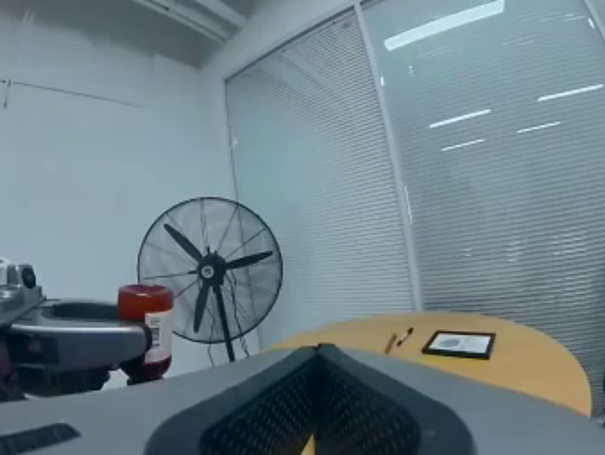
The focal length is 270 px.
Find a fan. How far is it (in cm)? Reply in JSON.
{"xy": [210, 248], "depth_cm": 135.4}
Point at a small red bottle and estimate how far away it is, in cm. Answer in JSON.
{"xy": [149, 305], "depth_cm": 17.8}
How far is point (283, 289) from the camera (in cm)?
156.9
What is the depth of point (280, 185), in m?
1.567
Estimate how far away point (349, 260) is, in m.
1.351
